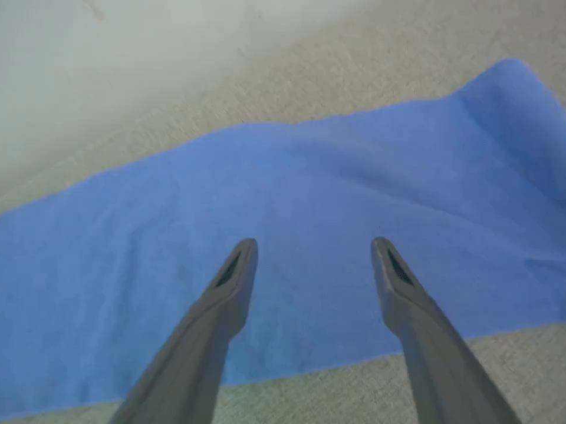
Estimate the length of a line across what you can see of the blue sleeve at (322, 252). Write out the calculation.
Physical size ~ 12.8 cm
Edges: (304, 121), (339, 365)
Apparent size = sqrt((339 - 304)**2 + (365 - 121)**2) = 246 px
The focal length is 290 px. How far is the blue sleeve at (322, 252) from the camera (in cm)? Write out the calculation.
Distance = focal length * physical size / apparent size = 290 * 12.8 / 246 = 15.1 cm
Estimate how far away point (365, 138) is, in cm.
16.7
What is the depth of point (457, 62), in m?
0.20
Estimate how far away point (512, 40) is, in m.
0.21
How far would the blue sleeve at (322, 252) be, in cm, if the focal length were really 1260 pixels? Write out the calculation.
Distance = focal length * physical size / apparent size = 1260 * 12.8 / 246 = 65.6 cm
